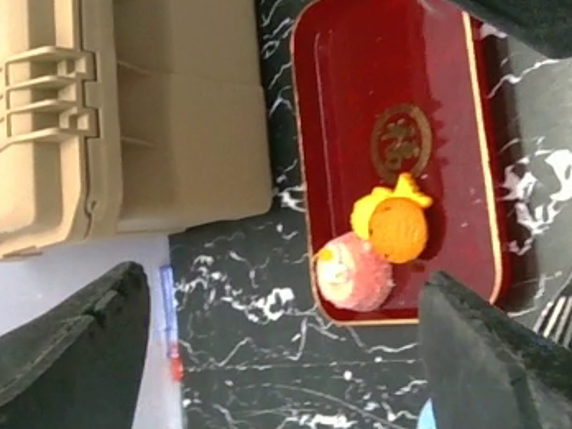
How much larger is the depth of pixel [76, 275] than that of pixel [81, 179], in cm?
Roughly 25.6 centimetres

Which is nearer in depth, pixel [510, 304] or pixel [89, 385]?
Pixel [89, 385]

is pixel [431, 114] closer than 60 centimetres to the camera
Yep

Pixel [301, 378] — depth, in cm?
Roughly 57.5 centimetres

For this image, determine the depth of pixel [30, 245]. [cm]
Roughly 53.0 centimetres

I want to know how far pixel [30, 245] is from pixel [76, 275]. [cm]
Roughly 19.1 centimetres

Straight-line distance, pixel [510, 304] to pixel [301, 378], in cm?
Roughly 21.1 centimetres

How long would a straight line from pixel [81, 179] to pixel [431, 114] be, in cm?
Roughly 23.1 centimetres

